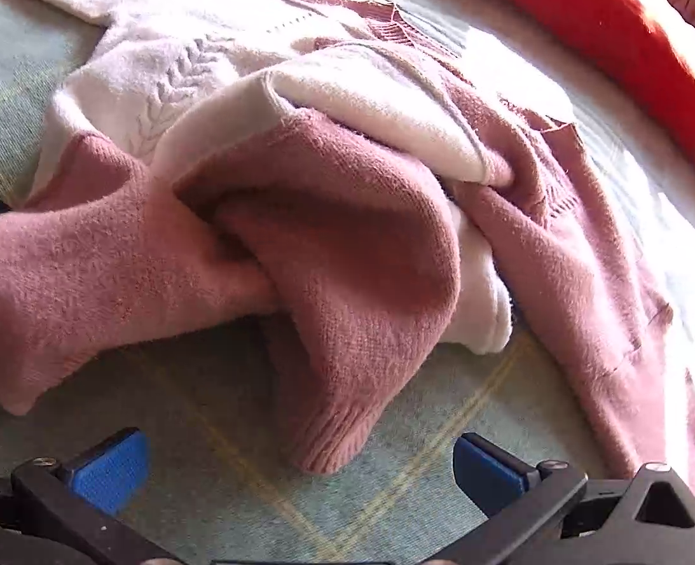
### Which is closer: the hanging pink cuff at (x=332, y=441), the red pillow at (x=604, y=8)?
It looks like the hanging pink cuff is nearer.

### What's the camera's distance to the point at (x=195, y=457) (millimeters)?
Estimated at 166 mm.

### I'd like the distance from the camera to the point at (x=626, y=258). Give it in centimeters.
It's about 31.0 cm away.

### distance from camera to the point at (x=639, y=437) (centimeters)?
About 22.7 cm from the camera.

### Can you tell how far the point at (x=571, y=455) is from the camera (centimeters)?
Maybe 22.2 cm.

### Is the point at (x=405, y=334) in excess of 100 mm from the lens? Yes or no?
Yes.

